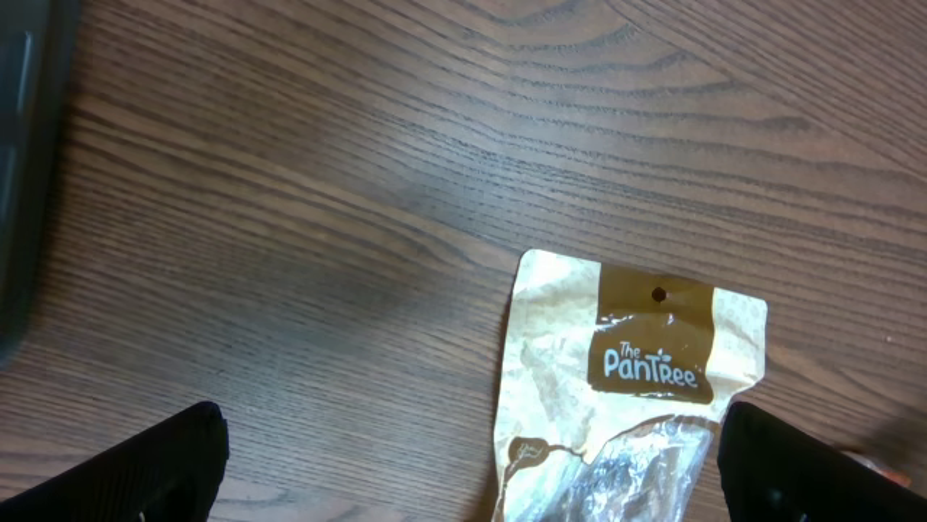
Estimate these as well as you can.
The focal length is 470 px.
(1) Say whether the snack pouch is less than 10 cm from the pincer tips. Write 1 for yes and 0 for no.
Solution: 0
